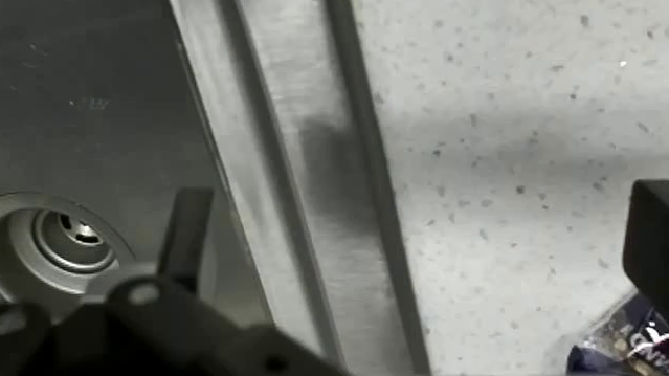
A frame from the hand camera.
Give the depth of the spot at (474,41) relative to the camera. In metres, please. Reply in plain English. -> Estimated at 0.206 metres.
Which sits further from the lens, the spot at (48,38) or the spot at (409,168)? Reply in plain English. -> The spot at (48,38) is the more distant one.
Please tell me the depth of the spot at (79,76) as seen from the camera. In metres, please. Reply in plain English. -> About 0.369 metres from the camera.
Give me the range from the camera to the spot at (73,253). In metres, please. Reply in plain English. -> The camera is 0.469 metres from the spot at (73,253).
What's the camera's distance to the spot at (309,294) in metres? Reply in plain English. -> It's roughly 0.261 metres from the lens.
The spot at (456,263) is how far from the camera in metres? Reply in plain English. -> Maybe 0.248 metres.
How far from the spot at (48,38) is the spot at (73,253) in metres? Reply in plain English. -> Best guess: 0.161 metres.
